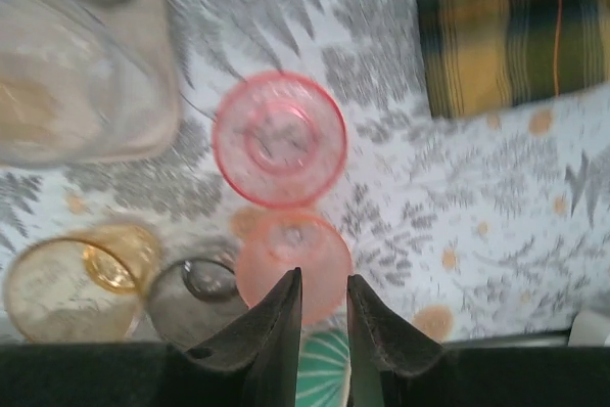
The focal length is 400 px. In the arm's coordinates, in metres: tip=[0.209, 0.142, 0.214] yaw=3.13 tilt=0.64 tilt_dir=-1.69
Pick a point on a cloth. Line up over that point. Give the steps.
Cloth: at (503, 47)
Spot straight below the gripper: (312, 219)
Gap right in the image ≈ 0.154 m
Gap up in the image ≈ 0.122 m
Image right, in the arm's axes = (cos(yaw), sin(yaw)) = (cos(3.13), sin(3.13)) = (-1.000, 0.012)
Image up, in the arm's axes = (-sin(yaw), cos(yaw)) = (-0.012, -1.000)
Move = gap right × image right + gap up × image up = 0.154 × (-1.000, 0.012) + 0.122 × (-0.012, -1.000) = (-0.155, -0.120) m
Target = tip + move = (0.209, 0.142) + (-0.155, -0.120) = (0.054, 0.022) m
Distance to move = √((-0.155)² + (-0.120)²) = 0.196 m
Lined up before moving (within 0.02 m)? 0.196 ≥ 0.02, so no
